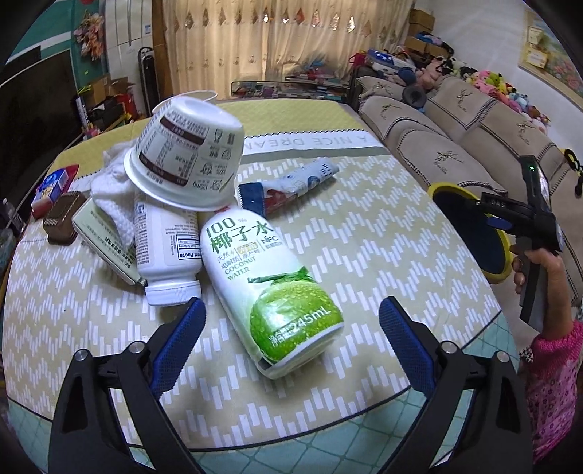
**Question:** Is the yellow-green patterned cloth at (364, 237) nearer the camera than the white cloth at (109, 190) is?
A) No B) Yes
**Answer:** A)

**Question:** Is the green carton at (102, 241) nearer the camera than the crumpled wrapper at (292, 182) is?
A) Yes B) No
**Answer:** A)

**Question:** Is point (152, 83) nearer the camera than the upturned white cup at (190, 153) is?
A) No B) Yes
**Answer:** A)

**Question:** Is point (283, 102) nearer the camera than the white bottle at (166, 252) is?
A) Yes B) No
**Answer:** B)

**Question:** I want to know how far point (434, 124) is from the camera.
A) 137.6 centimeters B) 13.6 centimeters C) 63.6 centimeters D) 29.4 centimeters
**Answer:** A)

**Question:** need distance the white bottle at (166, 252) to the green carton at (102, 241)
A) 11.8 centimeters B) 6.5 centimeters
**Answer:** B)

